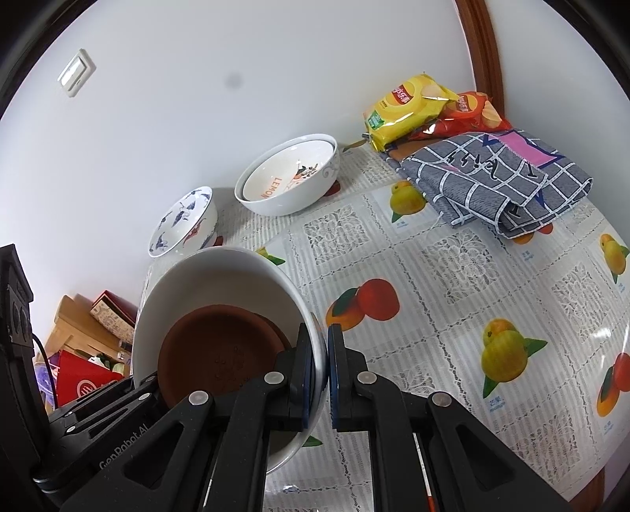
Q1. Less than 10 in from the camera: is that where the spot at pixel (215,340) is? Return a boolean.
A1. True

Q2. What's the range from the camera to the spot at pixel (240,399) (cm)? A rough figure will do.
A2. 6 cm.

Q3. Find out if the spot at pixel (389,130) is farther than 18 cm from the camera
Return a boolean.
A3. True

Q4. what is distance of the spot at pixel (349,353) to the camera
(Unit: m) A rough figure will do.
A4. 0.09 m.

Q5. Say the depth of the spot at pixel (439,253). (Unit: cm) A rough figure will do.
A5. 26 cm.

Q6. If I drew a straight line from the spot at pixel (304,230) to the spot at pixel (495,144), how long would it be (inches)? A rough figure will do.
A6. 13 in.

